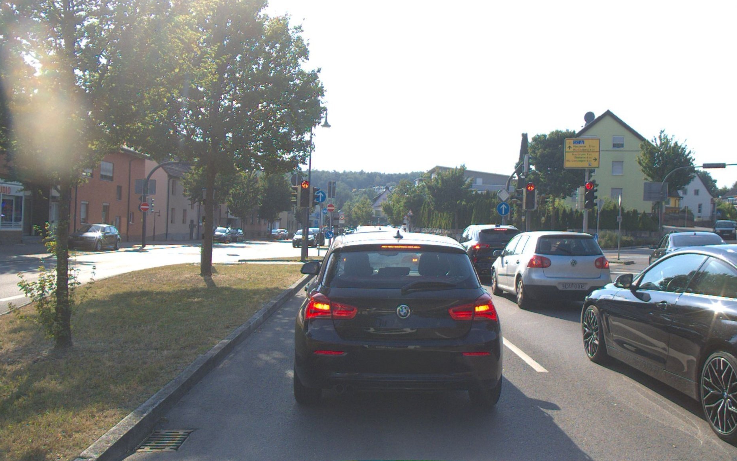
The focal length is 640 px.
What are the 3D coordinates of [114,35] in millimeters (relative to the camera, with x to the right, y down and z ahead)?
(-2461, -1802, 6217)

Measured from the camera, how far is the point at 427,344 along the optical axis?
187 inches

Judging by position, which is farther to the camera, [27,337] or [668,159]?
[668,159]

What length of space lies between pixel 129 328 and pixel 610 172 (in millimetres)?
67260

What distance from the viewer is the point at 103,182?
4773 cm

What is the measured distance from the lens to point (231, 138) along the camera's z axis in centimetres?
1724

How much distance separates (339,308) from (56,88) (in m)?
4.04

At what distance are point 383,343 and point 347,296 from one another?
0.45 metres

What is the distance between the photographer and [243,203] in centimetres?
7625

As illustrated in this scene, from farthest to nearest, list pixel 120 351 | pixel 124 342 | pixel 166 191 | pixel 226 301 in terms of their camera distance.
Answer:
pixel 166 191 > pixel 226 301 > pixel 124 342 > pixel 120 351

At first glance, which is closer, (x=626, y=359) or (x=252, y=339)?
(x=626, y=359)

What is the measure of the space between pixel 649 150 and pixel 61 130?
2336 inches

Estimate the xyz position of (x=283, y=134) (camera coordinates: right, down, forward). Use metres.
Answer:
(-2.51, -2.71, 18.88)

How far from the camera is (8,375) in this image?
5.84 meters

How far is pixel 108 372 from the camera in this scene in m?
6.04

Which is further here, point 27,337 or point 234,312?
point 234,312

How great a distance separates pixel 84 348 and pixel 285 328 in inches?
128

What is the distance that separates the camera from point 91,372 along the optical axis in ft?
19.6

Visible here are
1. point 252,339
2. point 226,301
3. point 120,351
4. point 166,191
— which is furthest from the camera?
point 166,191

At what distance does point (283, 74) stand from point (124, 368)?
1034cm

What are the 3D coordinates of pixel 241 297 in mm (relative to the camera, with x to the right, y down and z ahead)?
(-2467, 1247, 12484)

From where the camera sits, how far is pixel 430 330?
485 cm

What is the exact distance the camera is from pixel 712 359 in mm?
5063
